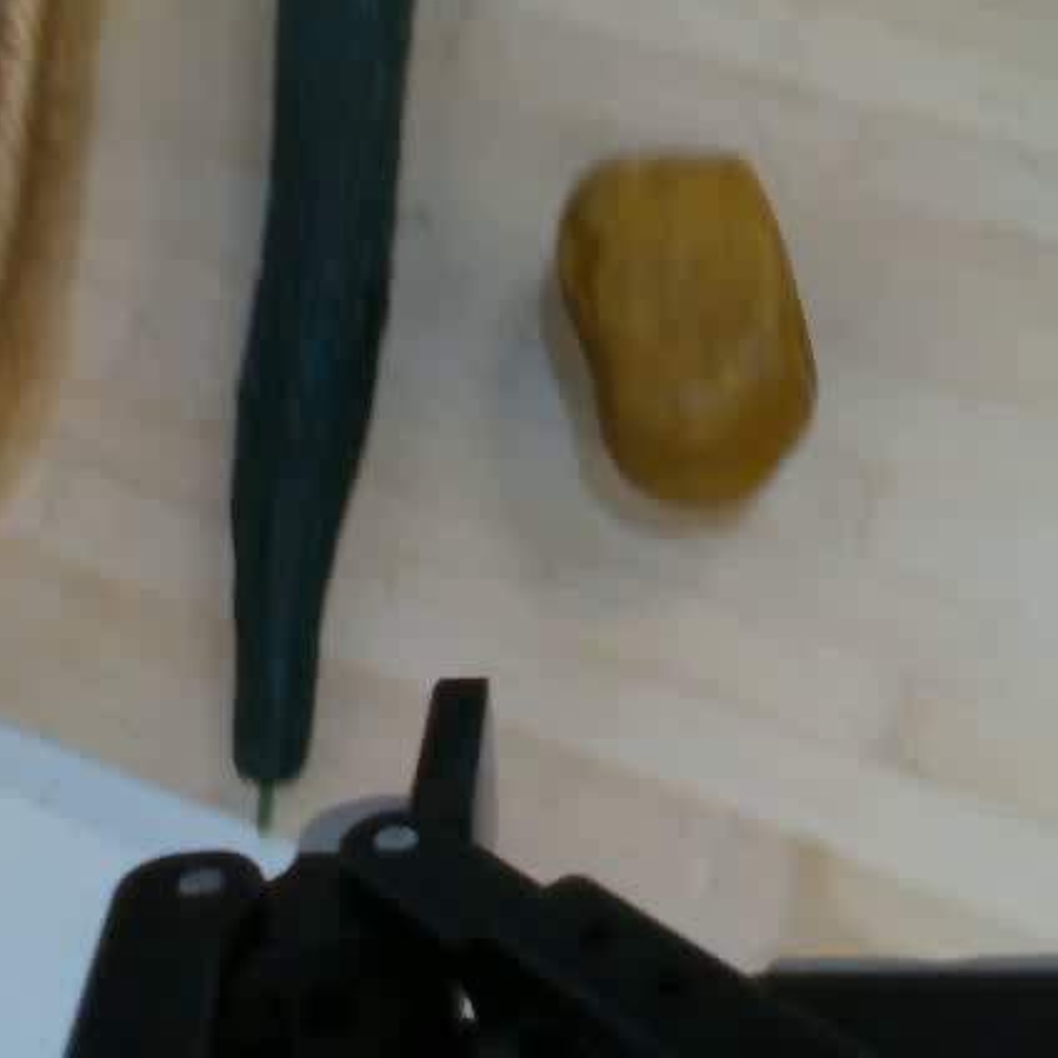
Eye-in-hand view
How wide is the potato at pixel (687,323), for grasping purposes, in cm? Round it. About 5 centimeters across.
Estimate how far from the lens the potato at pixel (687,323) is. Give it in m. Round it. 0.35 meters.
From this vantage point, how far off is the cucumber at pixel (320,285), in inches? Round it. 15 inches or so.
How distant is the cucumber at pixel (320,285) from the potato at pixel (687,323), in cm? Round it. It's about 10 centimeters.
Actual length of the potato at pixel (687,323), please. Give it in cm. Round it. About 9 centimeters, I think.
